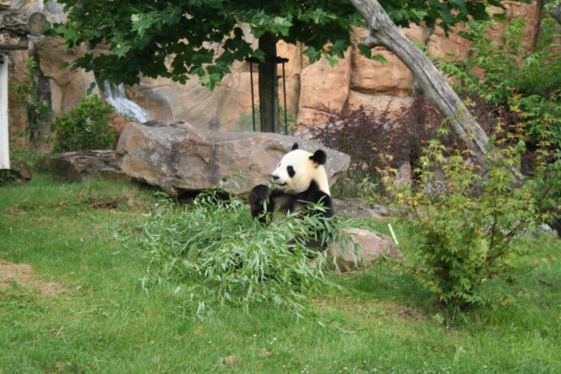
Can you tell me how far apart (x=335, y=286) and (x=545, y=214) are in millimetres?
2121

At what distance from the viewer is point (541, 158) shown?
34.0 ft

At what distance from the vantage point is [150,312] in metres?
9.52

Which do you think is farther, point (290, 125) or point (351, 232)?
point (290, 125)

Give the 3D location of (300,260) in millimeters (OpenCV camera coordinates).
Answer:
(157, 578, 10805)

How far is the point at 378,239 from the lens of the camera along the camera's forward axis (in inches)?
520

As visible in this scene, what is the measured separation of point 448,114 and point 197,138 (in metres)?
5.67

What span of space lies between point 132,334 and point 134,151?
8626mm

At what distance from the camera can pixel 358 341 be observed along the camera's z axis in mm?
9320

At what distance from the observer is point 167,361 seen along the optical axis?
8.31 m

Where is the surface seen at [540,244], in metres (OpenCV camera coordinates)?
(1.97, 0.44, 10.41)

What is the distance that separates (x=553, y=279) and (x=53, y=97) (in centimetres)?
2132

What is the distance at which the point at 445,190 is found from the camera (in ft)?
44.7

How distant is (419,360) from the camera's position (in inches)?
353

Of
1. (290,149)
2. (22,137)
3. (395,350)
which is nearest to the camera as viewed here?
(395,350)

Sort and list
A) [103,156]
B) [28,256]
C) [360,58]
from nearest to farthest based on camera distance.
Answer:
[28,256] < [103,156] < [360,58]

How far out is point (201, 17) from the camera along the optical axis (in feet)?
53.1

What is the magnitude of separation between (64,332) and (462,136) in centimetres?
403

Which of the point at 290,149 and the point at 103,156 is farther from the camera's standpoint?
the point at 103,156

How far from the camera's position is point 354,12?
1570 centimetres

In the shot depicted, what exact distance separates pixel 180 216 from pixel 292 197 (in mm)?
1036

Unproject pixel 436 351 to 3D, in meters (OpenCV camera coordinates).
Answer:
(1.06, 1.12, 9.35)

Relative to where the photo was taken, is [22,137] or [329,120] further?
[22,137]
